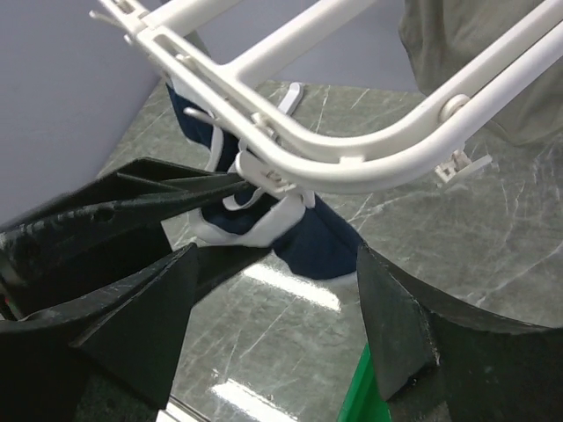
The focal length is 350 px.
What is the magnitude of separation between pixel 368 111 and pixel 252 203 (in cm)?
58.8

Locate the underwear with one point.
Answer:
(325, 237)

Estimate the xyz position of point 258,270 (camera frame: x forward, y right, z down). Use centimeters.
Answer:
(64.3, -5.6, 11.3)

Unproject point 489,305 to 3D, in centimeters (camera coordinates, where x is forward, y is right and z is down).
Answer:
(49.9, 29.3, 14.0)

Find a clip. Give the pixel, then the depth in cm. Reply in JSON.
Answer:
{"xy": [264, 176], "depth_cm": 19.0}

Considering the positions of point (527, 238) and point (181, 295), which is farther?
point (527, 238)

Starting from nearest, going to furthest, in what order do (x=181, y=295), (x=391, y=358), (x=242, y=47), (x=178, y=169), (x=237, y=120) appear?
(x=391, y=358)
(x=181, y=295)
(x=237, y=120)
(x=178, y=169)
(x=242, y=47)

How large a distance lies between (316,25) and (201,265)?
0.469ft

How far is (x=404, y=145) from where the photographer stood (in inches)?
5.19

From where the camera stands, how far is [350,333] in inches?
21.37

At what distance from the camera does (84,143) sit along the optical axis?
2.906 ft

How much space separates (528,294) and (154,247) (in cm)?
51.6

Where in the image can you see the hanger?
(352, 163)

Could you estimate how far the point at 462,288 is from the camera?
520 mm

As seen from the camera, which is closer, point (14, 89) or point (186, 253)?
point (186, 253)

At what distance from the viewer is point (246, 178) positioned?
19.1 cm

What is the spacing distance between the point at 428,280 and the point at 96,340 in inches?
21.40

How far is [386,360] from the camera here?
102 mm

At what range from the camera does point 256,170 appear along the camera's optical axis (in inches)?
7.40

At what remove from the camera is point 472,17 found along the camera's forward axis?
370 millimetres
